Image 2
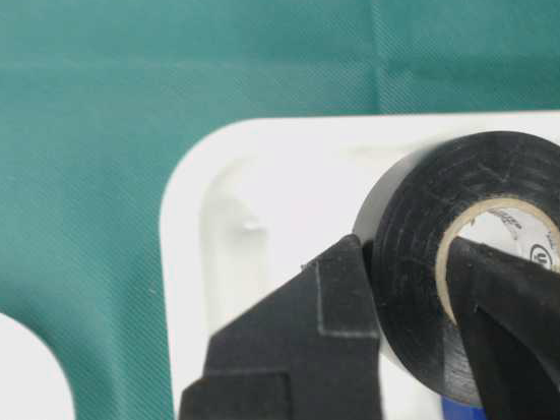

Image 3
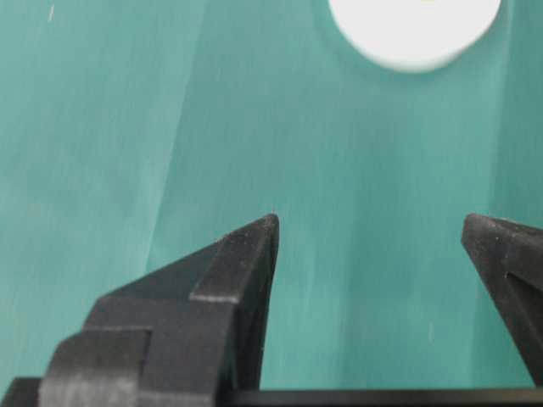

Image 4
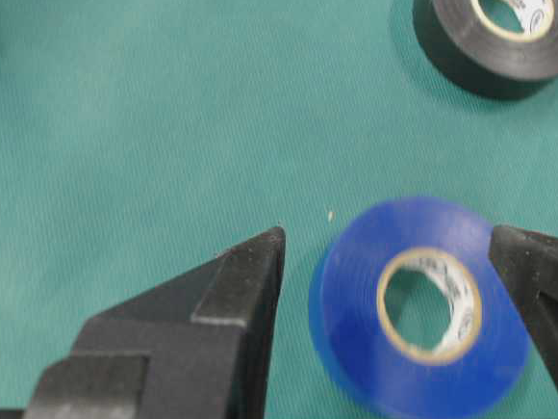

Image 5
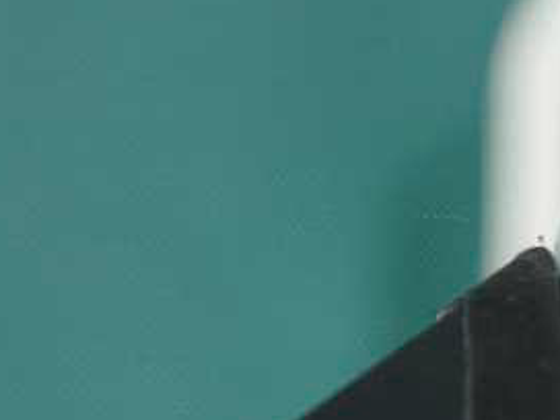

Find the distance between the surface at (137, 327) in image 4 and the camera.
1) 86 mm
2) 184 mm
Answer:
1) 86 mm
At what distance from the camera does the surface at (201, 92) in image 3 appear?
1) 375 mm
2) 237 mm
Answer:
2) 237 mm
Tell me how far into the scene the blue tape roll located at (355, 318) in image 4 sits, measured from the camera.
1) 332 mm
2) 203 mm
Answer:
2) 203 mm
